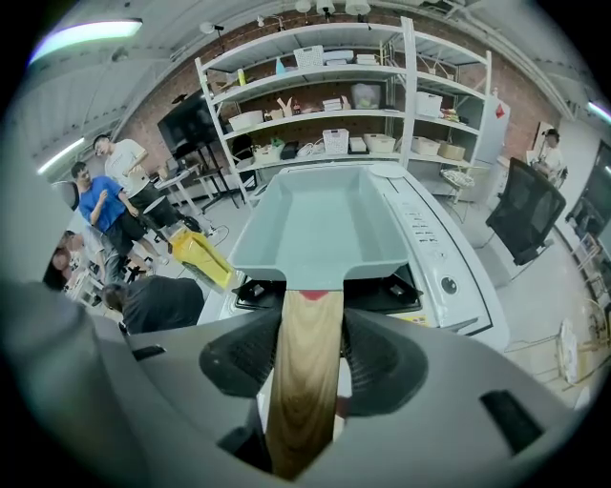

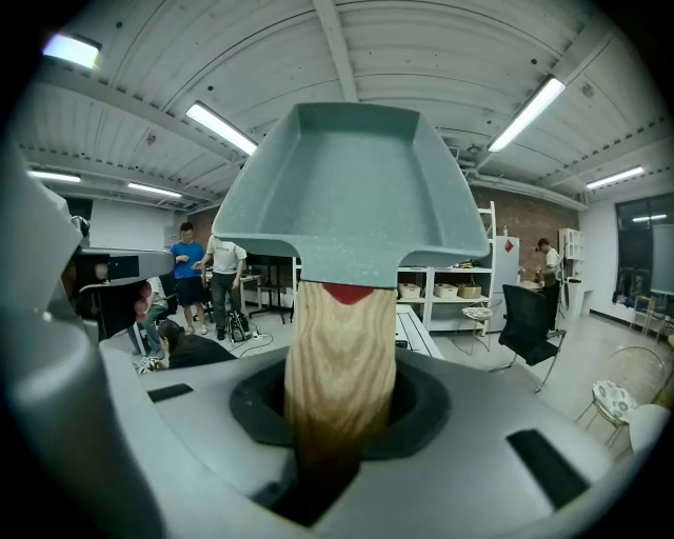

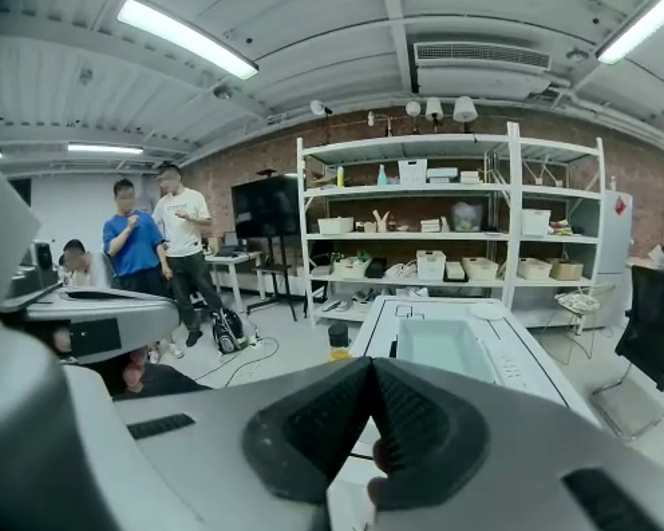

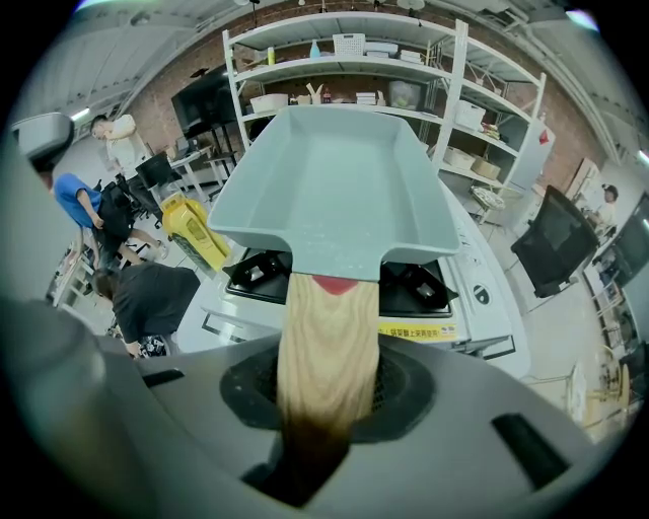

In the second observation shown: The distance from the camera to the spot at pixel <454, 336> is 2.0m.
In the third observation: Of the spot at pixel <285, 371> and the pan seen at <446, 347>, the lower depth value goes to the pan seen at <446, 347>.
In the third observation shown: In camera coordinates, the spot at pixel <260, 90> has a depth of 2.1m.
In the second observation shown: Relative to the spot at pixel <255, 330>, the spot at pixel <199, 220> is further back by 1.5m.
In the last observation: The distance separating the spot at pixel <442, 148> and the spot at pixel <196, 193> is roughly 4.0m.
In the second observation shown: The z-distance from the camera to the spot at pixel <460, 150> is 1.8m.
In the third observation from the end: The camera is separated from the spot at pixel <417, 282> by 2.6m.
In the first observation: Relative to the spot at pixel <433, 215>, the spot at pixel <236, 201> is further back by 1.9m.
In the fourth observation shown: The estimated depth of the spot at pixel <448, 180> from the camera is 1.7m.
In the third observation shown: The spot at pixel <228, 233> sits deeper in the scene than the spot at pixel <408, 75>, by 1.5m.
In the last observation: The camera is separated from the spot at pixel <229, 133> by 1.8m.
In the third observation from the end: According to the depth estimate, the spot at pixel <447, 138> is 1.6m from the camera.
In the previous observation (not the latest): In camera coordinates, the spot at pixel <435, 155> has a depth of 1.8m.
